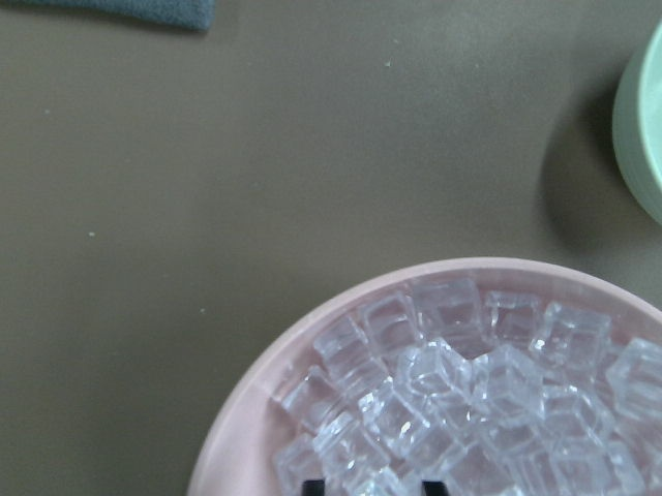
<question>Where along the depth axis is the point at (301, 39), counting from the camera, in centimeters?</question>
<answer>~25.1 cm</answer>
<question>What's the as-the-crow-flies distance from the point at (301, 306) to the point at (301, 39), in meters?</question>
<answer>~0.140 m</answer>
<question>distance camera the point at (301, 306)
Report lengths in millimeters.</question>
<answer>~251 mm</answer>
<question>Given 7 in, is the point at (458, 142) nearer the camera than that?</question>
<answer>No</answer>
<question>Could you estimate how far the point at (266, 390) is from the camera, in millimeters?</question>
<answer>~193 mm</answer>
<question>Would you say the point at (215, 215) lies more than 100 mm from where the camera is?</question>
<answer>Yes</answer>
